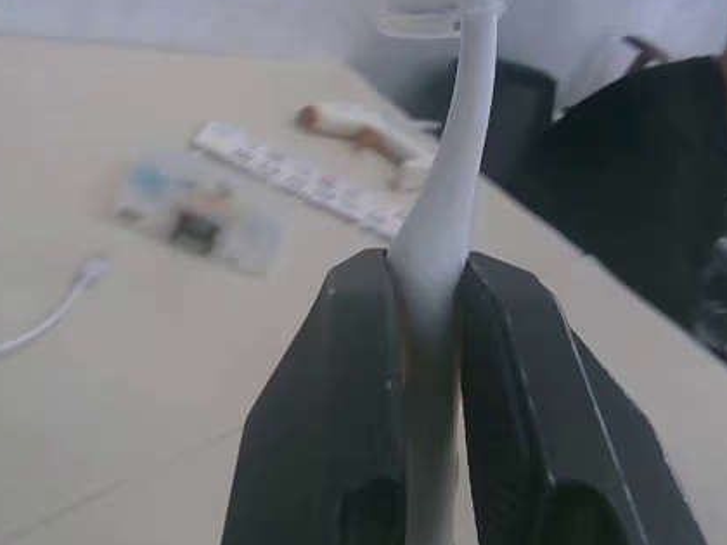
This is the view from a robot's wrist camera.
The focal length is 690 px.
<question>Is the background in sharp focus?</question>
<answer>No, the table and the things in the background look blurry.</answer>
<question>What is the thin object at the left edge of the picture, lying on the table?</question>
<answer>A white cable end</answer>
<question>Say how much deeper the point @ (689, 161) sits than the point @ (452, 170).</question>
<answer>79.7 centimeters</answer>
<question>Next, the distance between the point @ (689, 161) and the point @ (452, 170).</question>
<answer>91.2 centimeters</answer>
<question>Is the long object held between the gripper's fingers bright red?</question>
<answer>No, it's white.</answer>
